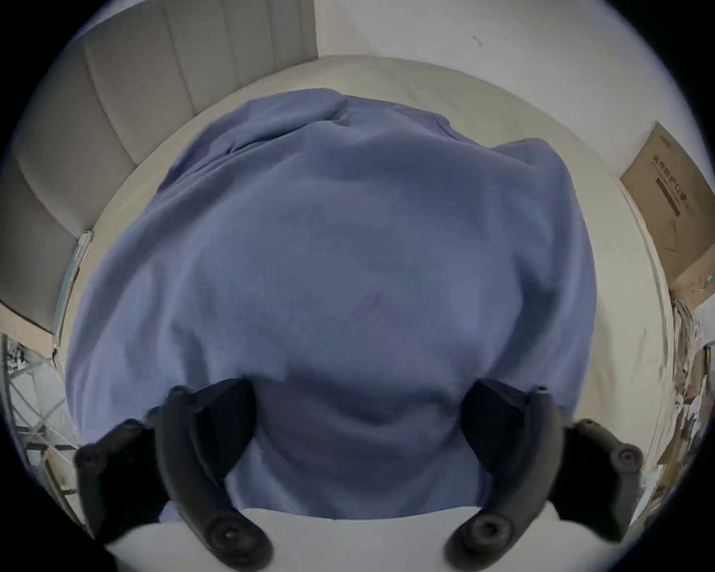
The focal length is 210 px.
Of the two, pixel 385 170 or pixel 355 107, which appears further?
pixel 355 107

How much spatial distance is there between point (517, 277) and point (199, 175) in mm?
234

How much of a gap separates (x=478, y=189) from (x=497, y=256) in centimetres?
4.0

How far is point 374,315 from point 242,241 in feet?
0.256

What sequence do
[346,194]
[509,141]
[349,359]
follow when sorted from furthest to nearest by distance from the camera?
1. [509,141]
2. [346,194]
3. [349,359]

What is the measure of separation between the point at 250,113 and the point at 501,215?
26.0 centimetres

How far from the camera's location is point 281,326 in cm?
9.0

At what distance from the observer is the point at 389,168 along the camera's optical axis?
109mm

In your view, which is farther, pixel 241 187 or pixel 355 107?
pixel 355 107

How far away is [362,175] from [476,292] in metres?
0.088

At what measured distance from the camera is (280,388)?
9.0 cm

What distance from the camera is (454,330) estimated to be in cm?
8.5

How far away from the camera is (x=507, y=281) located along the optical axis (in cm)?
9.5

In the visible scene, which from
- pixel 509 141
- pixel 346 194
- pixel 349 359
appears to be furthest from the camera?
pixel 509 141

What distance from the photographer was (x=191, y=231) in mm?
111

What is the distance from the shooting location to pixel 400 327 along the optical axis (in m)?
0.087

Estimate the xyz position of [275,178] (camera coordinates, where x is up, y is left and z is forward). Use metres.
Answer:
(0.066, 0.050, 0.113)

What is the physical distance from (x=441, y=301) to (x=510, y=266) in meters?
0.051

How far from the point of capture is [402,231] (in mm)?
99

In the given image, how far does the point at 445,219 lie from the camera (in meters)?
0.101

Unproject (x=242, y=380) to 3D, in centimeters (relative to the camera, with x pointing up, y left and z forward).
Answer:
(-4.4, 5.3, 8.3)

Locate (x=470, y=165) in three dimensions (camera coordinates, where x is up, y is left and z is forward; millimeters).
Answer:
(73, -68, 102)
